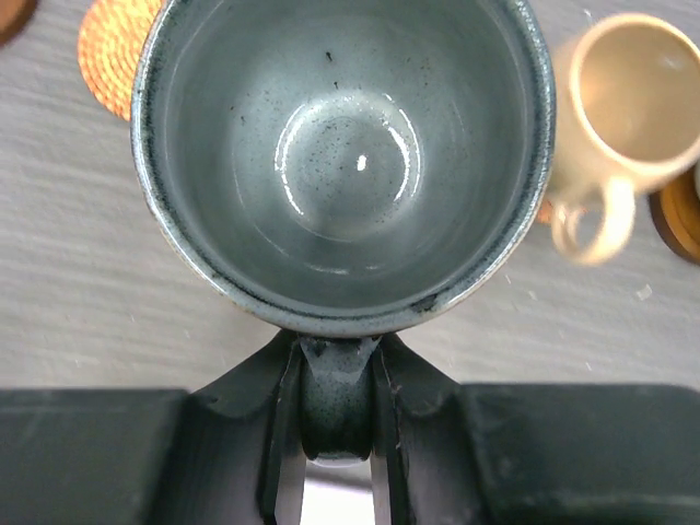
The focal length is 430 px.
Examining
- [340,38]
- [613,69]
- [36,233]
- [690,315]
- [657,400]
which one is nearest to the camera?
[657,400]

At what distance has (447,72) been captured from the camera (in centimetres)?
10.8

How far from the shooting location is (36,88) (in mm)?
284

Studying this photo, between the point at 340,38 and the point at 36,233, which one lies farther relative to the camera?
the point at 36,233

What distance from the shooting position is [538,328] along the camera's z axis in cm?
30.4

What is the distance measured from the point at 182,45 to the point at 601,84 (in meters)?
0.27

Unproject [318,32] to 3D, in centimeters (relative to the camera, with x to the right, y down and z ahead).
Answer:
(-0.7, -6.1, 11.0)

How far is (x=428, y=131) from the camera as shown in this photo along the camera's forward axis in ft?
0.39

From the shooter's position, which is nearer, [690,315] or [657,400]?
[657,400]

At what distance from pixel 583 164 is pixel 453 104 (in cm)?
15.4

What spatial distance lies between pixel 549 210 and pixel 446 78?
0.23 meters

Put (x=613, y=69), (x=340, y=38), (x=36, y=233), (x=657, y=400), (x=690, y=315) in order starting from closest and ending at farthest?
(x=657, y=400), (x=340, y=38), (x=613, y=69), (x=36, y=233), (x=690, y=315)

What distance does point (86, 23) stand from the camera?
0.942 feet

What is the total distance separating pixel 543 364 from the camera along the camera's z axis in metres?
0.30

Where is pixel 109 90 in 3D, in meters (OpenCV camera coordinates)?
(-0.156, -0.118, 0.284)

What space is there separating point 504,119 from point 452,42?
0.02 meters

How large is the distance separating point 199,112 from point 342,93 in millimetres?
43

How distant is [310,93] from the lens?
0.12m

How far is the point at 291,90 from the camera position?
11.9 centimetres

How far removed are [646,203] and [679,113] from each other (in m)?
0.10

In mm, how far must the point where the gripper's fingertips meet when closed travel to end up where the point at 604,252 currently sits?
170

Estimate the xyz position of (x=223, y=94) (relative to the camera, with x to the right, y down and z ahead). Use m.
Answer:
(-0.030, -0.043, 0.105)

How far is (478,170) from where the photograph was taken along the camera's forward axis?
10.6 cm

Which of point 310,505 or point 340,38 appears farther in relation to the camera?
point 310,505

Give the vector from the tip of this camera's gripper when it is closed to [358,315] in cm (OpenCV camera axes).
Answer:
(0.5, -0.8, -6.4)

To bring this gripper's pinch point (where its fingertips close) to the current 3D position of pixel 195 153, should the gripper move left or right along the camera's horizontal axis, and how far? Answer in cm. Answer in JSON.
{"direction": "left", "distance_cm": 3.2}

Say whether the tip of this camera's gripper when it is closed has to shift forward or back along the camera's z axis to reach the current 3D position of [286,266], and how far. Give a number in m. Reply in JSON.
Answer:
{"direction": "back", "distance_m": 0.036}
